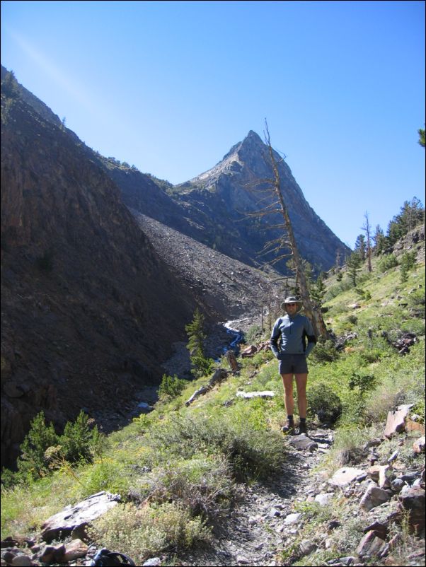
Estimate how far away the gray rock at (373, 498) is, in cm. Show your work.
Edges: (359, 507), (389, 490)
True span ≈ 28.9 cm
Apparent span = √((389 - 359)² + (507 - 490)²) = 34 px
Focal length ≈ 390 px
Depth = focal length · true span / apparent span = 390 · 28.9 / 34 = 331.5 cm
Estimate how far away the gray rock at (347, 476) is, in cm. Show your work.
Edges: (331, 485), (364, 470)
True span ≈ 37.4 cm
Apparent span = √((364 - 331)² + (485 - 470)²) = 36 px
Depth = focal length · true span / apparent span = 390 · 37.4 / 36 = 405.2 cm
